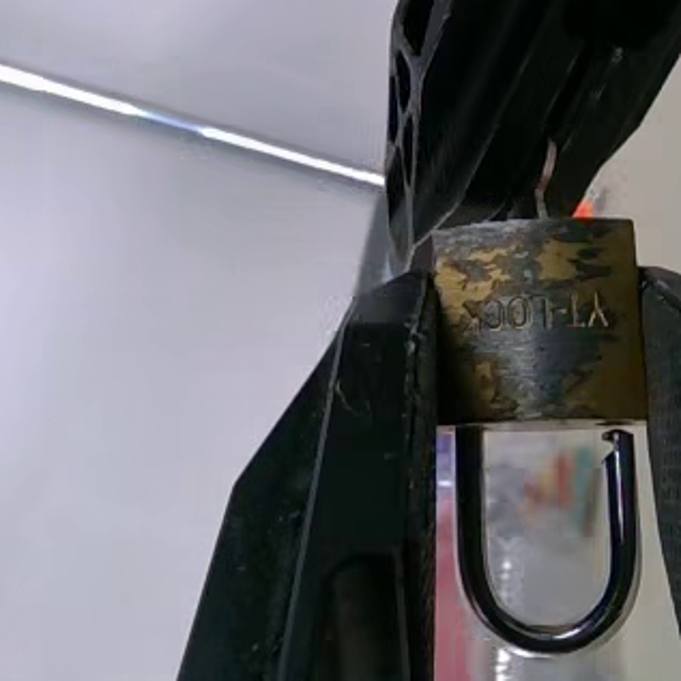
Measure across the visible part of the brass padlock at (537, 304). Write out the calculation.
Real size ≈ 2.3 cm
Edge pixels: (533, 219), (543, 419)
Apparent size = √((543 − 533)² + (419 − 219)²) = 200 px
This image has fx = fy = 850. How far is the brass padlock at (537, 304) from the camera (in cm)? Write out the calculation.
Depth = focal length × real size / apparent size = 850 × 2.3 / 200 = 9.8 cm
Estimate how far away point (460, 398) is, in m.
0.095
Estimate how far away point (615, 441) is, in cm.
10.3
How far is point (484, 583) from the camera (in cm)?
10.4
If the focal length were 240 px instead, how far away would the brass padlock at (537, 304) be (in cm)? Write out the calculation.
Depth = focal length × real size / apparent size = 240 × 2.3 / 200 = 2.8 cm
